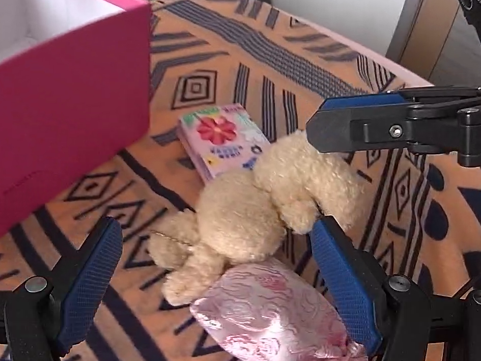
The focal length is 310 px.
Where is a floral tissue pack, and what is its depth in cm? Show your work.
Position in the image: (223, 138)
Edges: (186, 151), (257, 126)
Size in the image = √((257 − 186)² + (151 − 126)²) = 75 px
Actual size ≈ 5.4 cm
Distance = focal length × actual size ÷ size in the image = 310 × 5.4 ÷ 75 = 22.3 cm
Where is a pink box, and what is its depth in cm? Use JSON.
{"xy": [2, 132], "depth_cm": 13.3}
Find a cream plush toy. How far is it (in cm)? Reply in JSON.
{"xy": [256, 203], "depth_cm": 14.3}
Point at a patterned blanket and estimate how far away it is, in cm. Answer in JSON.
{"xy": [267, 54], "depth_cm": 35.5}
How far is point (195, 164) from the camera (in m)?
0.218
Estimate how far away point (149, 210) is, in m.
0.196
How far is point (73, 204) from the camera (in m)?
0.189
